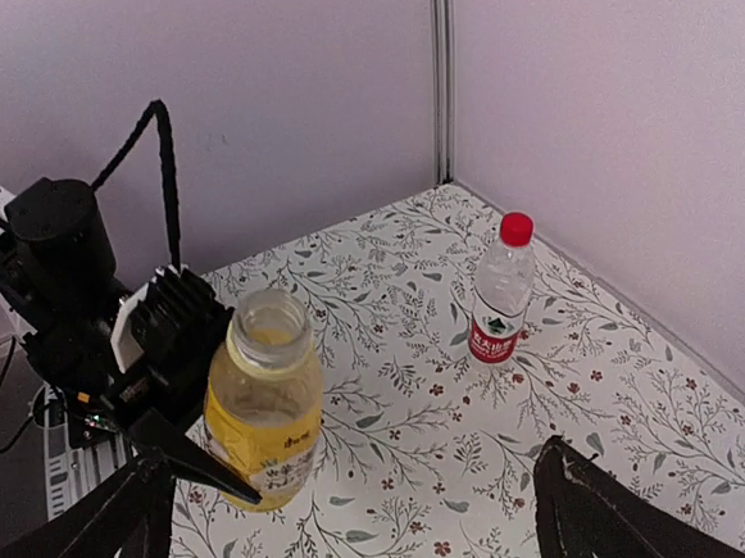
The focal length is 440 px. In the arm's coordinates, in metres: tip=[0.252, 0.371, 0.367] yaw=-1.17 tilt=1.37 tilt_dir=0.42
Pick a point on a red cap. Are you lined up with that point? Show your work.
Red cap: pixel (517, 225)
Where the gripper would land if lowered vertically: below the image
Error right in the image ≈ 0.147 m
Error up in the image ≈ 0.277 m
Image right, in the arm's axes = (cos(yaw), sin(yaw)) = (cos(-1.17), sin(-1.17)) = (0.390, -0.921)
Image up, in the arm's axes = (-sin(yaw), cos(yaw)) = (0.921, 0.390)
Move = error right × image right + error up × image up = 0.147 × (0.390, -0.921) + 0.277 × (0.921, 0.390) = (0.312, -0.027) m
Goal = tip + move = (0.252, 0.371) + (0.312, -0.027) = (0.564, 0.344) m
Distance to move = √(0.312² + (-0.027)²) = 0.313 m
Lined up (within 0.02 m)? 0.313 ≥ 0.02, so no
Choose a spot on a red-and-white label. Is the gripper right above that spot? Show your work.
Red-and-white label: pixel (494, 330)
Where the gripper would land if lowered vertically: below the image
Error right in the image ≈ 0.133 m
Error up in the image ≈ 0.264 m
Image right, in the arm's axes = (cos(yaw), sin(yaw)) = (cos(-1.17), sin(-1.17)) = (0.390, -0.921)
Image up, in the arm's axes = (-sin(yaw), cos(yaw)) = (0.921, 0.390)
Move = error right × image right + error up × image up = 0.133 × (0.390, -0.921) + 0.264 × (0.921, 0.390) = (0.295, -0.020) m
Goal = tip + move = (0.252, 0.371) + (0.295, -0.020) = (0.547, 0.351) m
Distance to move = √(0.295² + (-0.020)²) = 0.296 m
Lined up (within 0.02 m)? 0.296 ≥ 0.02, so no
